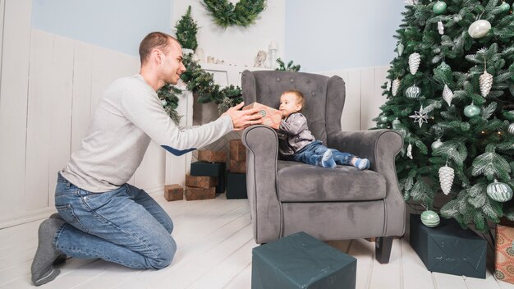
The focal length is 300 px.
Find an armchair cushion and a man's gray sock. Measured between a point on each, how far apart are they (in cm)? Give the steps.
Armchair cushion: at (327, 183), depth: about 145.0 cm
Man's gray sock: at (46, 253), depth: about 132.2 cm
Gap across the image: about 128.2 cm
Depth gap = 145.0 - 132.2 = 12.8 cm
Distance = sqrt(gap across the image^2 + depth gap^2) = sqrt(128.2^2 + 12.8^2) = 128.8 cm
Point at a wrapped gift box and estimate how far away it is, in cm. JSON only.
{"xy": [449, 248], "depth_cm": 145.2}
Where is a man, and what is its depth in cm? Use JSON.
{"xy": [115, 162], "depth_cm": 141.1}
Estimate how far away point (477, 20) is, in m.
1.528
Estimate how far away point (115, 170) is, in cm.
141.5
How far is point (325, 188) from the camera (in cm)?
144.8
